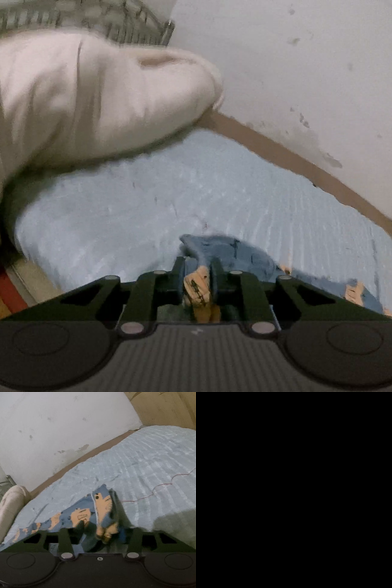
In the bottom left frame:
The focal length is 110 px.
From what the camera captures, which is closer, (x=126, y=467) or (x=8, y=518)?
(x=126, y=467)

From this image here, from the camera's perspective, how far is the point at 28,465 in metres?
1.57

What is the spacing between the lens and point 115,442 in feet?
3.68

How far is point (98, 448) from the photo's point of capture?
4.464 ft

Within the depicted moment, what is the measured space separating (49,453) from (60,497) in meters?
1.33

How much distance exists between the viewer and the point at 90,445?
4.744ft

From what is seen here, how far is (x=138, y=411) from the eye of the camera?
38.15 inches

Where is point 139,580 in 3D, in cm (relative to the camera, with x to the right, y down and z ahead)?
(1.8, 3.8, 3.4)

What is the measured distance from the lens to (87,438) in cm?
139.5

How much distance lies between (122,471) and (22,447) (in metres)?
1.81

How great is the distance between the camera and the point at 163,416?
52.0cm

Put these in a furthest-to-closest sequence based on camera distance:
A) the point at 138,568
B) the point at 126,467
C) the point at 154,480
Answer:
the point at 126,467 → the point at 154,480 → the point at 138,568

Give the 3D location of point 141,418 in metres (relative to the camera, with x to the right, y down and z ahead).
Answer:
(0.496, -0.841, 1.033)

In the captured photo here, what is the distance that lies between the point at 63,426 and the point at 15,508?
3.854ft

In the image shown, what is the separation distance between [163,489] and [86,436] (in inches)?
56.96

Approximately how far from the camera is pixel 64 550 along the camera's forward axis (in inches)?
2.33

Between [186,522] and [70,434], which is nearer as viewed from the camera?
[186,522]

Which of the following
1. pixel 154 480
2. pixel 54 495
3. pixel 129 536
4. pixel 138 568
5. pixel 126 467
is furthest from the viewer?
pixel 54 495

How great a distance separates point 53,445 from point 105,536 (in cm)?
161.5

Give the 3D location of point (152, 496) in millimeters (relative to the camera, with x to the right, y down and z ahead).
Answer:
(85, 10, 160)

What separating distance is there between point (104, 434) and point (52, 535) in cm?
150.3

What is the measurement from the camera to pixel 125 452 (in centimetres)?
39.2

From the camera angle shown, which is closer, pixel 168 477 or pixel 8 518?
pixel 168 477
